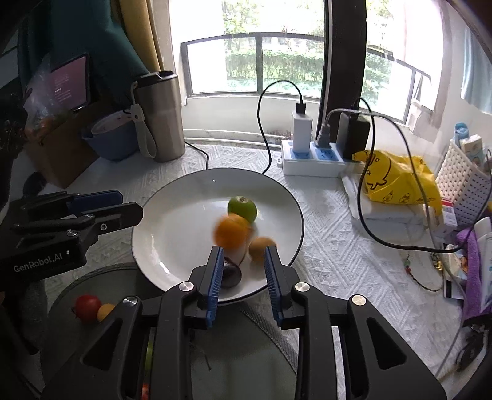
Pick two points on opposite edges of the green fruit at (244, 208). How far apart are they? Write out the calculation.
Real span: about 3.3 cm
Endpoints: (229, 201), (257, 215)
Apparent span = sqrt((257 - 229)^2 + (215 - 201)^2) = 31 px
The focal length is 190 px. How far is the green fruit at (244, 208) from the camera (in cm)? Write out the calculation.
Depth = focal length * real span / apparent span = 190 * 3.3 / 31 = 20.2 cm
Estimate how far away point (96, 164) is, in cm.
35.0
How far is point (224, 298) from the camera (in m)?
0.135
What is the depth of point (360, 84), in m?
0.247
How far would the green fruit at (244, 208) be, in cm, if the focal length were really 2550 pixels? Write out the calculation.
Depth = focal length * real span / apparent span = 2550 * 3.3 / 31 = 271.5 cm
